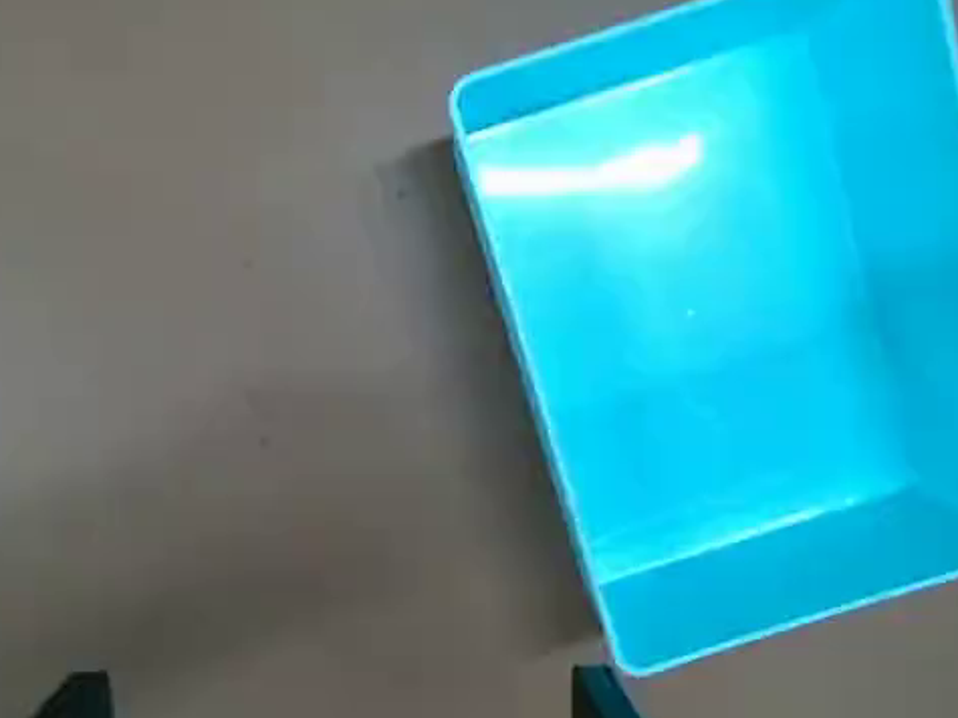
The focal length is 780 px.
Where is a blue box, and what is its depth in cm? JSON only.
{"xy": [743, 297], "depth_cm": 48.2}
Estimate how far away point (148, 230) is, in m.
0.475
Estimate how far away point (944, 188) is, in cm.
40.5
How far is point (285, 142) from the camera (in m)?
0.469
